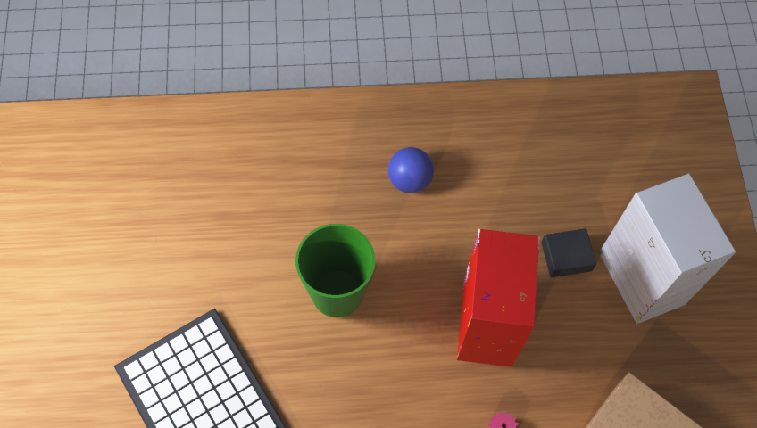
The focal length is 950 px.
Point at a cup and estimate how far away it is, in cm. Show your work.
Position in the image: (336, 267)
Edges: (317, 227), (359, 304)
Apparent span = √((359 - 317)² + (304 - 227)²) = 88 px
Actual span ≈ 9.8 cm
Depth = focal length × actual span / apparent span = 950 × 9.8 / 88 = 105.8 cm
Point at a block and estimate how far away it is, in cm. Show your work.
Position in the image: (568, 252)
Edges: (565, 232), (572, 274)
Apparent span = √((572 - 565)² + (274 - 232)²) = 43 px
Actual span ≈ 5.1 cm
Depth = focal length × actual span / apparent span = 950 × 5.1 / 43 = 112.7 cm
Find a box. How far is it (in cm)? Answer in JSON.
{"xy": [665, 248], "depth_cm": 97.8}
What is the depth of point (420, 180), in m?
1.142
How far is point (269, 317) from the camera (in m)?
1.113
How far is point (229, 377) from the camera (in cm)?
106.9
